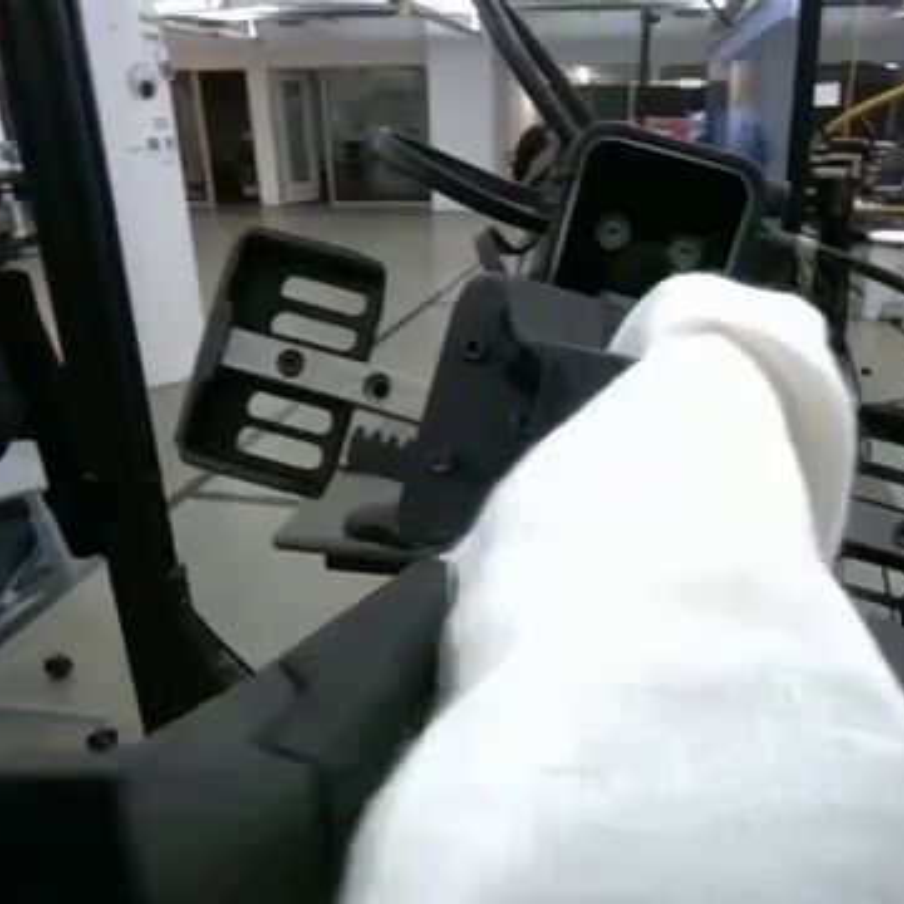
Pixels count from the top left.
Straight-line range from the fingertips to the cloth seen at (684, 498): 1.3 inches.
